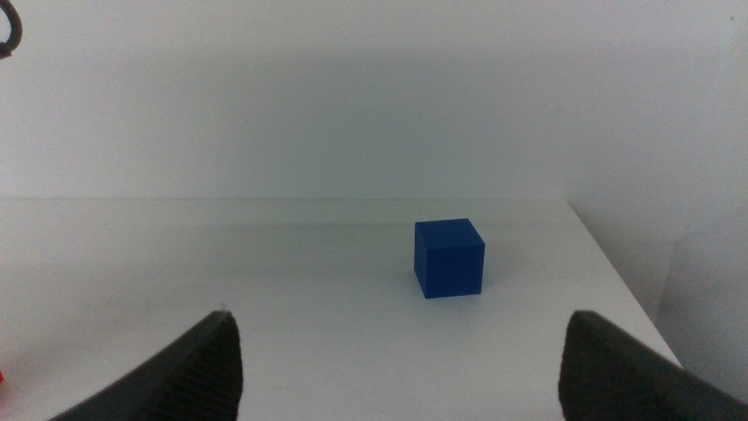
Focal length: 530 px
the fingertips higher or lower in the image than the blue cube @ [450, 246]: Lower.
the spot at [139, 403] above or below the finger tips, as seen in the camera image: Below.
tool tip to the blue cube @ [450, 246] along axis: 11.9 inches.
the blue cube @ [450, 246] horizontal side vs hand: Right.
